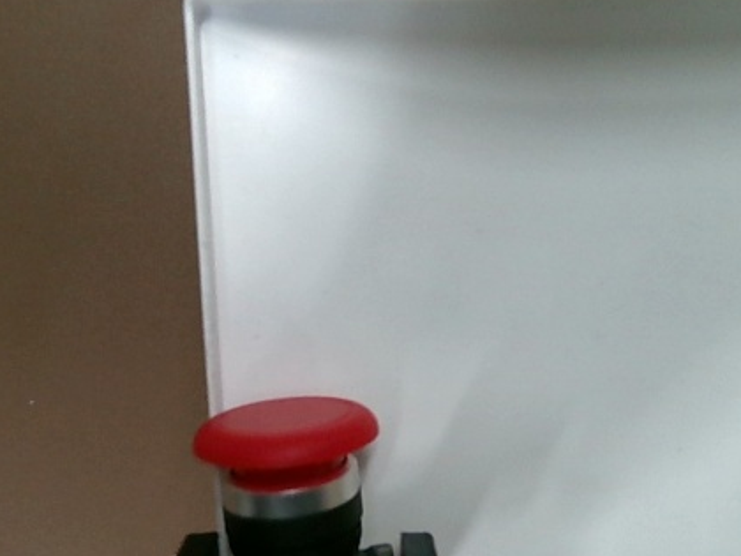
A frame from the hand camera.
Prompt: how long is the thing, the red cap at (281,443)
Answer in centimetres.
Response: That's around 3.9 centimetres.

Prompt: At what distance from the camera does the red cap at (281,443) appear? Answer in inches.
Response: 5.4 inches or so.

